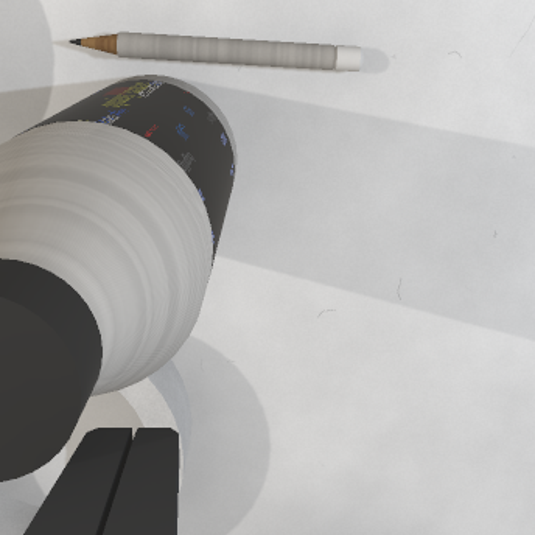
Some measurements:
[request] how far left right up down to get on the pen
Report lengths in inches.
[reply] Right 0.2 in and up 1.6 in
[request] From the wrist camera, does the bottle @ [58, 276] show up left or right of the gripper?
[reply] Left
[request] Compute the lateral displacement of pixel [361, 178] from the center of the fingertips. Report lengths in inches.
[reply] Right 1.9 in
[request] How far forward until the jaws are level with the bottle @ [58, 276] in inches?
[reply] 0.3 in
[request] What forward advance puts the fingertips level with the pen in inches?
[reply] 5.4 in
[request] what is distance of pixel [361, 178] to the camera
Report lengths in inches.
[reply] 10.2 in
